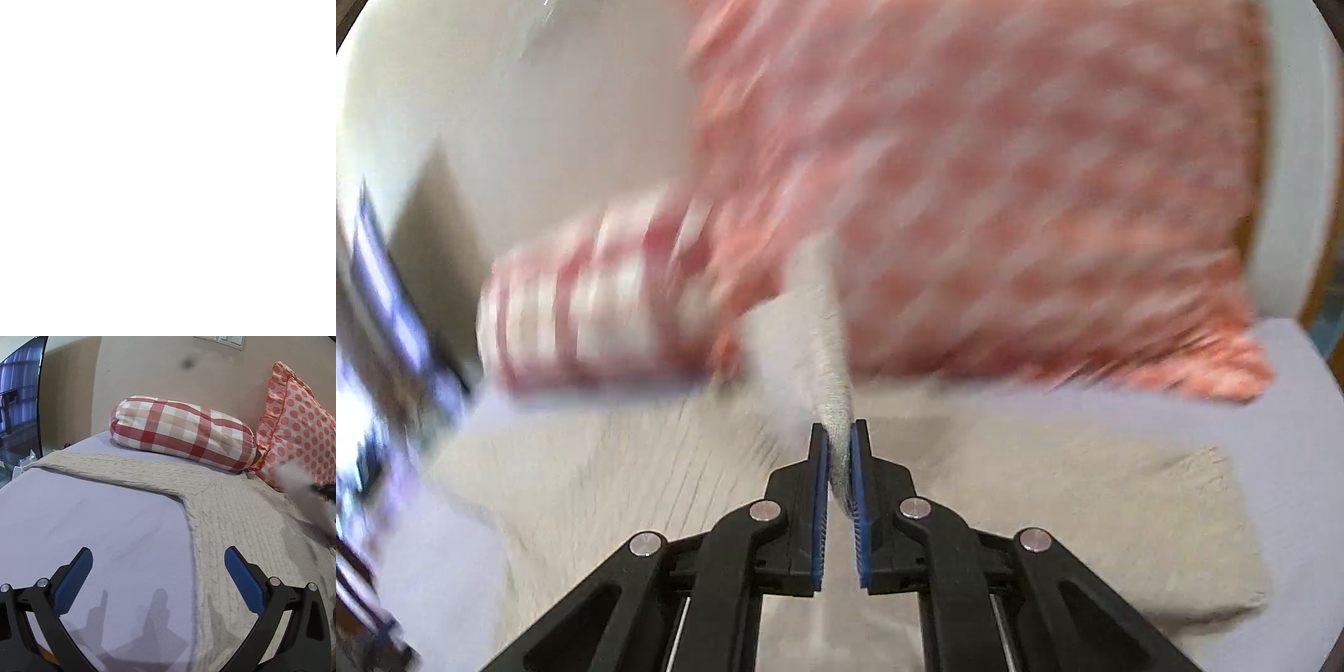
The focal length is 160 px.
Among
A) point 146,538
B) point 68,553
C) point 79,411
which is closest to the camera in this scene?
point 68,553

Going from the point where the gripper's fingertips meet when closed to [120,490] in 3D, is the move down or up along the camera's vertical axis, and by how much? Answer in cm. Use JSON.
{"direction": "up", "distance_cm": 5.9}

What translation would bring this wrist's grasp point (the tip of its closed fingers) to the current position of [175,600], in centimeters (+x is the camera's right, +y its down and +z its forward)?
(1.6, 6.9, 1.9)

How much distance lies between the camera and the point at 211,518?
254 mm

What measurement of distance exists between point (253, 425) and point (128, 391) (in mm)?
468

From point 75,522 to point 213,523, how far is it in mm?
210

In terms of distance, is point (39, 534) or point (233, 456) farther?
point (233, 456)

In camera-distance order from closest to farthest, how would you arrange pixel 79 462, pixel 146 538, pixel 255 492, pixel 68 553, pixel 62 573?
pixel 62 573 < pixel 68 553 < pixel 146 538 < pixel 79 462 < pixel 255 492

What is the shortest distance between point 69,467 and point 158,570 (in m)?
0.273

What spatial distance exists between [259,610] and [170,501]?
230 mm

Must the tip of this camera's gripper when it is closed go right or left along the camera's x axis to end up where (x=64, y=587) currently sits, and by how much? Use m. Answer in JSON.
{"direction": "left", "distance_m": 0.046}

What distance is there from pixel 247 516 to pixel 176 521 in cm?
15.0

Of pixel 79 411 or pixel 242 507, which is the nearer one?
pixel 242 507

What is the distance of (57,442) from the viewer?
0.625 m

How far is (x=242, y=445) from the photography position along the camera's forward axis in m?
0.379

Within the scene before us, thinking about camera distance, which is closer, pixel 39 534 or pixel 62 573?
pixel 62 573

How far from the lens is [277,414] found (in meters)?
0.344

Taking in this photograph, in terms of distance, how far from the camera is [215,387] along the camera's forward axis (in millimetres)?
407

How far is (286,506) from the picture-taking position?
37.2 cm

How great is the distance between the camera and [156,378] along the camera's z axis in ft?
1.370

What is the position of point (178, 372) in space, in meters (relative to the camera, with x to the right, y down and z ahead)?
(0.043, -0.440, 0.394)

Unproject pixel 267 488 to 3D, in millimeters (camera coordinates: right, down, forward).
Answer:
(311, -48, 417)

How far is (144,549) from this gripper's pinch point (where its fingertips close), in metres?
0.068

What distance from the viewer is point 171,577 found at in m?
0.170

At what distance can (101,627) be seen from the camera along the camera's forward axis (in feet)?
0.356

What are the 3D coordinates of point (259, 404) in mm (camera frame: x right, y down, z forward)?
(326, -345, 401)

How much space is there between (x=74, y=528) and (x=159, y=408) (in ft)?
1.165
